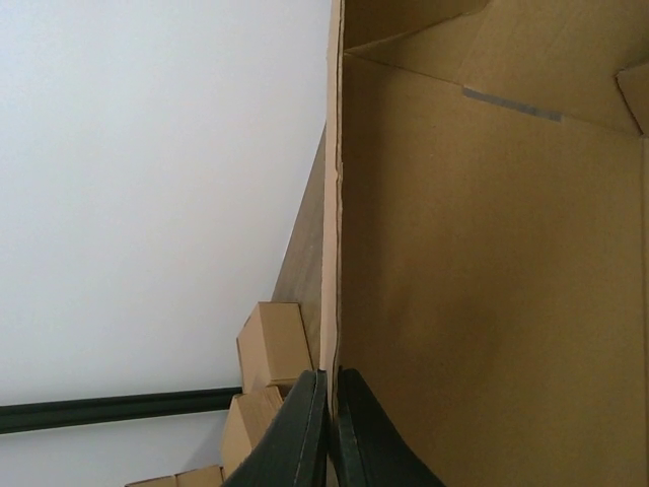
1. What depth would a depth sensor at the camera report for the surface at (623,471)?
about 18.6 cm
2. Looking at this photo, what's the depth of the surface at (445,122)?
about 16.3 cm
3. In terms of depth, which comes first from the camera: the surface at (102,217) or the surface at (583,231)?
the surface at (583,231)
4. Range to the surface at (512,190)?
about 17.3 cm
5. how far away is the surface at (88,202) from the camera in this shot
about 51.1 cm
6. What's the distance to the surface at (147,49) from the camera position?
about 45.8 cm
